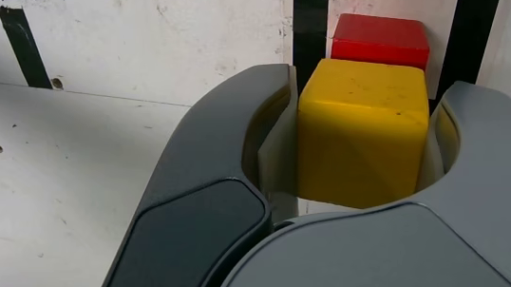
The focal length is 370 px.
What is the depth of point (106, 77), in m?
0.24
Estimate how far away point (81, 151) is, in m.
0.29
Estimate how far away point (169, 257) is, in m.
0.06
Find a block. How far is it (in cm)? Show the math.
Position in the image: (364, 38)
Opposite edges: (334, 34), (428, 46)
Span in the image = sqrt((428 - 334)**2 + (46 - 34)**2) = 95 px
Real span ~ 3.8 cm
Depth = focal length * real span / span in the image = 370 * 3.8 / 95 = 14.8 cm
